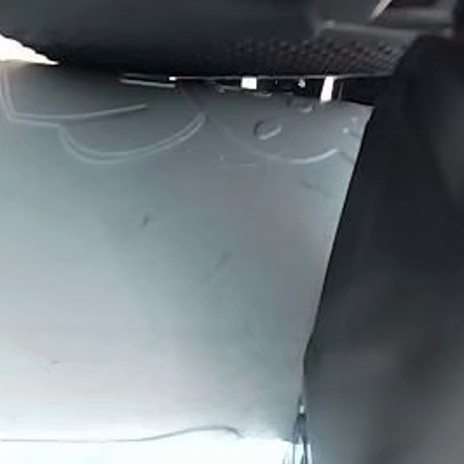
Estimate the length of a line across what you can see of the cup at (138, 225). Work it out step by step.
Physical size ≈ 5.4 cm
Endpoints: (111, 436), (156, 90)
Size in pixels = √((156 - 111)² + (436 - 90)²) = 349 px
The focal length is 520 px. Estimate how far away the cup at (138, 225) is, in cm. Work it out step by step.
Distance from the camera = focal length · physical size / size in pixels = 520 · 5.4 / 349 = 8.0 cm
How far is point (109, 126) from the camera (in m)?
0.081
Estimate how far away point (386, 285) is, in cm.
6.0
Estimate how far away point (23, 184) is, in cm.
7.7
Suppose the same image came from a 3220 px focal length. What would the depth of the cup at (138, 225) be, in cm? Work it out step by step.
Distance from the camera = focal length · physical size / size in pixels = 3220 · 5.4 / 349 = 49.8 cm
